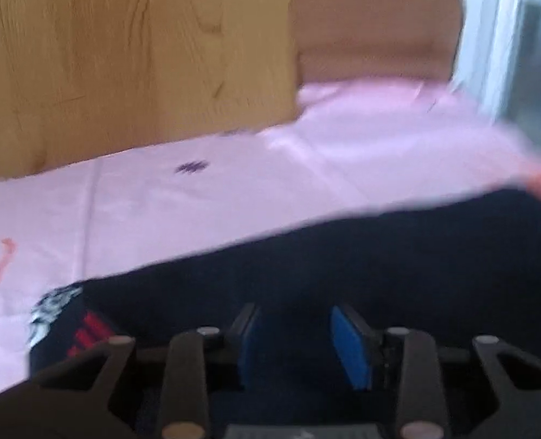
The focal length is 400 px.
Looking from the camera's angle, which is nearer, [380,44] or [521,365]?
[521,365]

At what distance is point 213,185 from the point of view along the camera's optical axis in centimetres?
37.3

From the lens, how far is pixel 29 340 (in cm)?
20.6

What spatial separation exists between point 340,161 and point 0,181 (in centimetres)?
39.6

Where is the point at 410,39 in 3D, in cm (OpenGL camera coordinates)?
(21.0, 27.7, -55.0)

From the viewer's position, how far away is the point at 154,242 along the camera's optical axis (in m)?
0.295

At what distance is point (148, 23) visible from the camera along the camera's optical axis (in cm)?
40.6

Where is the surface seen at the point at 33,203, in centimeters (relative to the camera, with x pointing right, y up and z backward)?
(-23.5, 1.5, -35.2)

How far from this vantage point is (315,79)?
520 mm

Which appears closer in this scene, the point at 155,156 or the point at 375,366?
the point at 375,366

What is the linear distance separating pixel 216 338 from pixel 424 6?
613mm

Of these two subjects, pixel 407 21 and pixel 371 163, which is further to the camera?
pixel 407 21

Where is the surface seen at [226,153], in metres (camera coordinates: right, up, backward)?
(-0.048, 0.072, -0.441)

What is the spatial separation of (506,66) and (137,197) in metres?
0.622

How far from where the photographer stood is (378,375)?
0.310 ft

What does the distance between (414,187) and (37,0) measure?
442mm

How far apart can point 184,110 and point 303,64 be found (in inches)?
6.56

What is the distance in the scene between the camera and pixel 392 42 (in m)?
0.539

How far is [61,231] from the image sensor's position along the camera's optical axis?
30.7cm

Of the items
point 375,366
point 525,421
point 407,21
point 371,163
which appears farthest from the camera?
point 407,21

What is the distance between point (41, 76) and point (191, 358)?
428 mm

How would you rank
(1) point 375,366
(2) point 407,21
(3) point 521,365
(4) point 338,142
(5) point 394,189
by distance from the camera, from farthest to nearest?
1. (2) point 407,21
2. (4) point 338,142
3. (5) point 394,189
4. (1) point 375,366
5. (3) point 521,365

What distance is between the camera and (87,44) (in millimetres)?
389
